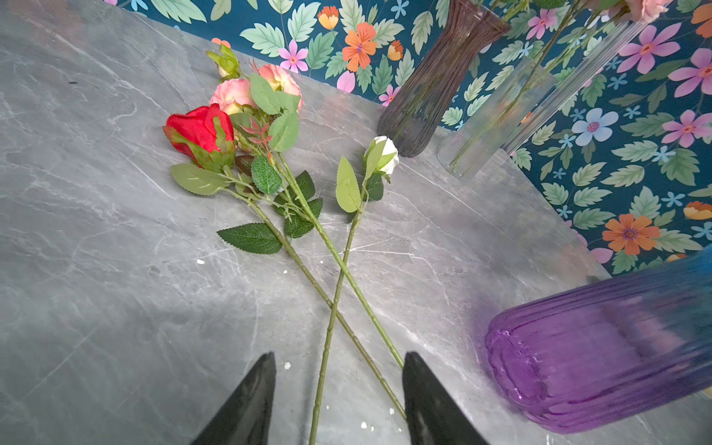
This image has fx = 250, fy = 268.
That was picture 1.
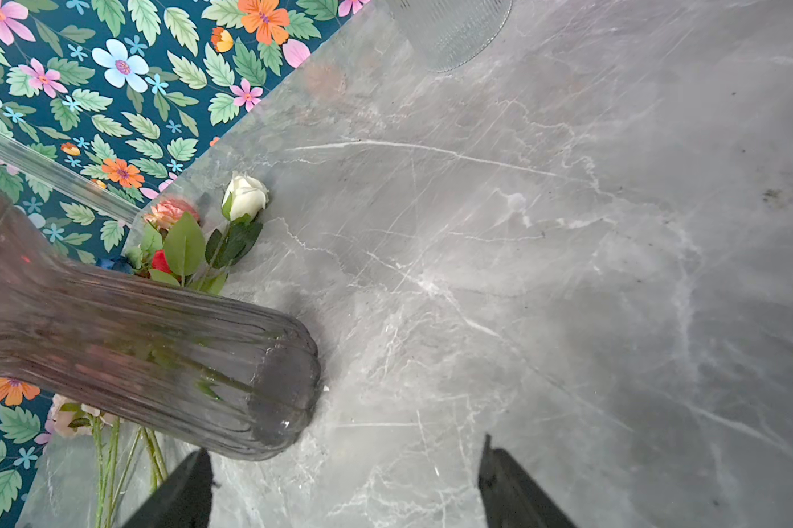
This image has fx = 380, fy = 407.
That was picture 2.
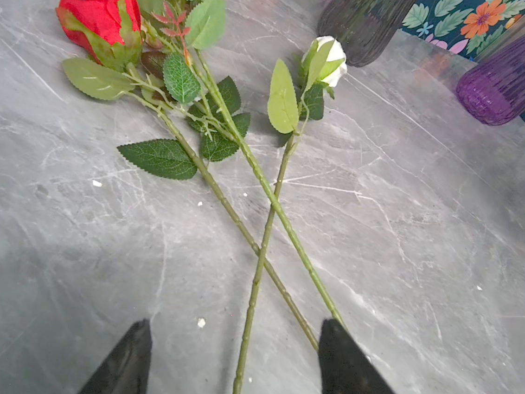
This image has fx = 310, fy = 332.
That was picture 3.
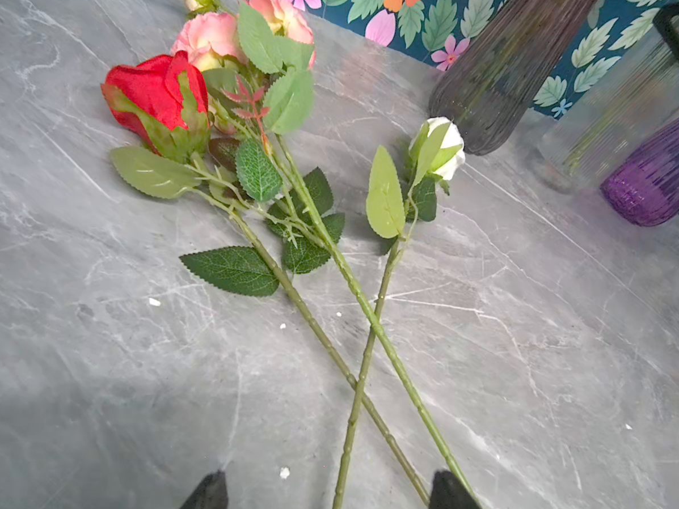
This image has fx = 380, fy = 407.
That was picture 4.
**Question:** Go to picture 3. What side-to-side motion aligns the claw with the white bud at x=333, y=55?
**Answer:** Right by 108 millimeters.

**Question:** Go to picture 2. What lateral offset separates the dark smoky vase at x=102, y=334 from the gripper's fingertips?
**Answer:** Left by 129 millimeters.

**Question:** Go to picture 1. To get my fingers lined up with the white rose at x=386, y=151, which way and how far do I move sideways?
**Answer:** Right by 68 millimeters.

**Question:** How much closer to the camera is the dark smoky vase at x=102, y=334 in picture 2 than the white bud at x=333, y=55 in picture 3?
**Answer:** 131 millimeters.

